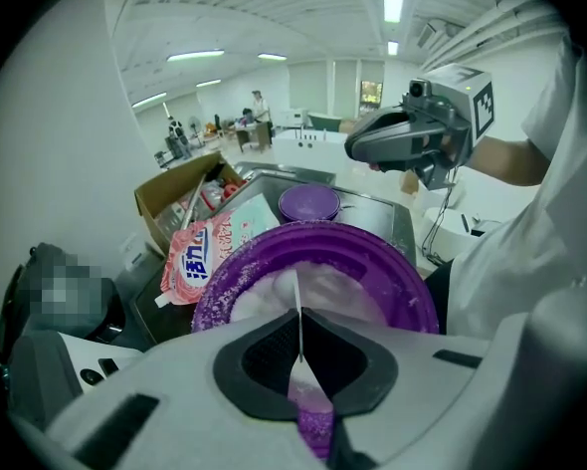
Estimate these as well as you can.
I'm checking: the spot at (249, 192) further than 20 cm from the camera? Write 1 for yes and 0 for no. 1
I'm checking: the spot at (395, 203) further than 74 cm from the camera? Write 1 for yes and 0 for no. 0
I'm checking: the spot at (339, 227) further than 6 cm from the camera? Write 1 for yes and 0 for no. 1
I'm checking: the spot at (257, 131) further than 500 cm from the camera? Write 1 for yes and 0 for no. 0
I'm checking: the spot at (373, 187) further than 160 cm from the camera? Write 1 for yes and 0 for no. 1
